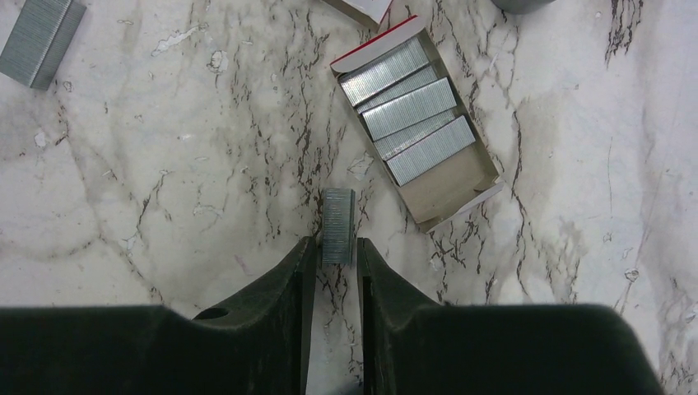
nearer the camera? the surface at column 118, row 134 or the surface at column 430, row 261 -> The surface at column 118, row 134.
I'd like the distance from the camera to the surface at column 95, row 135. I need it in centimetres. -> 14 cm.
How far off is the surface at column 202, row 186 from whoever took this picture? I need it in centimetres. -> 14 cm.
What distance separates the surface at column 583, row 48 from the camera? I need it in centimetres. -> 15 cm.
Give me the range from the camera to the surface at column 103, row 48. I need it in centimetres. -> 13 cm.
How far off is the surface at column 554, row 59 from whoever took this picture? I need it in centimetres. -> 15 cm.
